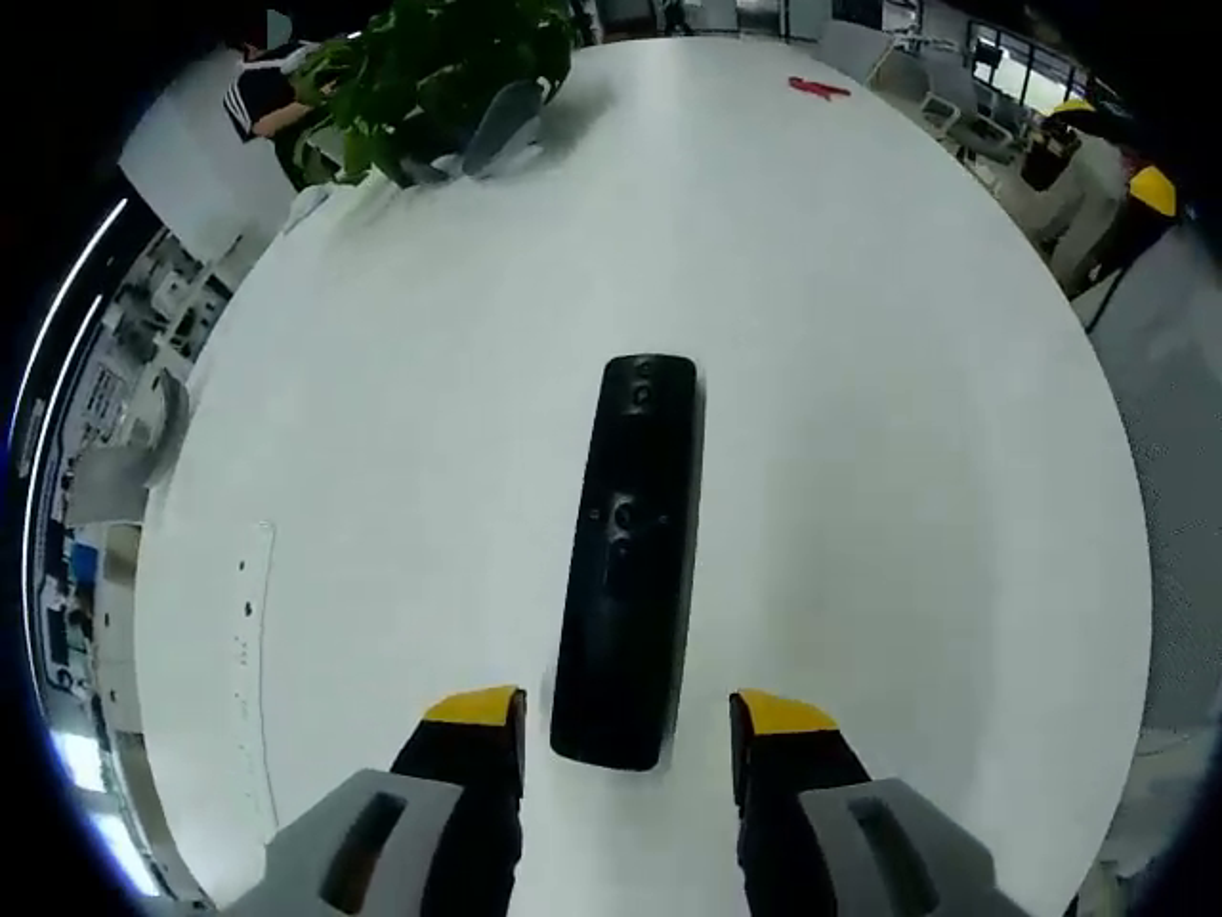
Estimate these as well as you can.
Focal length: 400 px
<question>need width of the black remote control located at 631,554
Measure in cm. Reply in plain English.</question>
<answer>About 4.1 cm, judging by the image.</answer>
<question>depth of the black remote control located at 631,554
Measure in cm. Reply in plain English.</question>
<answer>Depth: 13.1 cm.</answer>
